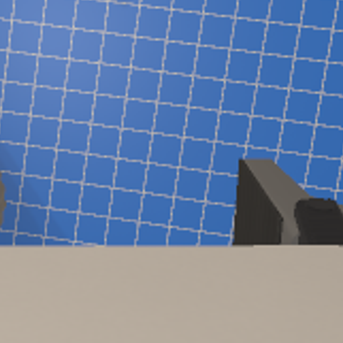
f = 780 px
### what depth is point [84, 41] at
Report lengths in mm. Just the number.
265

### How far away from the viewer does point [97, 41] sit? Report lengths in mm. Just the number.
265

### Depth reading at point [237, 5]? Report lengths in mm. Just the number.
267

